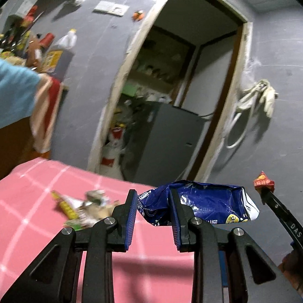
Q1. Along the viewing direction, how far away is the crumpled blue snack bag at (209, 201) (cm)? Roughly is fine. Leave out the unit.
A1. 12

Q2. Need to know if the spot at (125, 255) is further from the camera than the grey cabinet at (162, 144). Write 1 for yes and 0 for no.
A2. 0

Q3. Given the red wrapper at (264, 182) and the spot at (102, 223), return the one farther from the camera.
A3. red wrapper at (264, 182)

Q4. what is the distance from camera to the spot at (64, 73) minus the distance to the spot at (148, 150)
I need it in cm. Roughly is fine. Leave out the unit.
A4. -73

